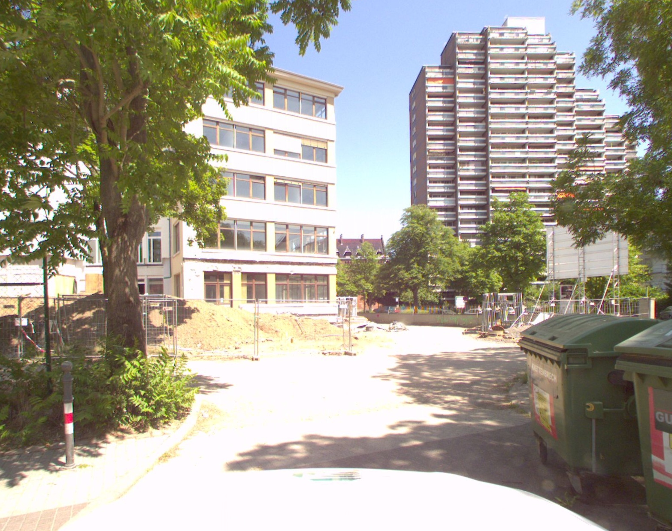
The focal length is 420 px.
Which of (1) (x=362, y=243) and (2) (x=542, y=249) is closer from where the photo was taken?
(2) (x=542, y=249)

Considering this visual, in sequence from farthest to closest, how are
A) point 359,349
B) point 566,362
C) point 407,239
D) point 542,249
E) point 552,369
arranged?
point 407,239 > point 542,249 > point 359,349 > point 552,369 > point 566,362

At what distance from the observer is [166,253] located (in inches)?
1424

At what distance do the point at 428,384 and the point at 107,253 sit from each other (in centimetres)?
657

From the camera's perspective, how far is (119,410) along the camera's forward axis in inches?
203

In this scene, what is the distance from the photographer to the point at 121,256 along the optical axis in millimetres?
6034

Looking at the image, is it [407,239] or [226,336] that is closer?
[226,336]

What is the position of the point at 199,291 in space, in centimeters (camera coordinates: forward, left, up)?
(3127, 1044, -198)

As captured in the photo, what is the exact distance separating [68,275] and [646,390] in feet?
135

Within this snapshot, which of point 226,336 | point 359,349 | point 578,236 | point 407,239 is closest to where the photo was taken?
point 578,236

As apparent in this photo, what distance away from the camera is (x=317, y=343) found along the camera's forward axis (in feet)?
62.5

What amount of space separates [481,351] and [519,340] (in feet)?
41.3

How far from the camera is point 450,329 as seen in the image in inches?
1288

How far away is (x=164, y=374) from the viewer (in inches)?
214

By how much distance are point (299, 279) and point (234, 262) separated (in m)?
8.00

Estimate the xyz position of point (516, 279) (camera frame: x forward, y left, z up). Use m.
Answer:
(36.14, -15.25, -1.29)

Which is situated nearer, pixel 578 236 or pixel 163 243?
pixel 578 236

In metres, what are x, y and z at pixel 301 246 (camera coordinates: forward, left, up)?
(36.22, 3.04, 1.52)

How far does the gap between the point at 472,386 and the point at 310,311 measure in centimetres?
2781

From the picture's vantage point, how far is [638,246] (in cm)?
1347

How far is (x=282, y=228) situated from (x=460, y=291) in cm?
4820

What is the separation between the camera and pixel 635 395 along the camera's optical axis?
2.63 m

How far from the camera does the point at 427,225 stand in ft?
159
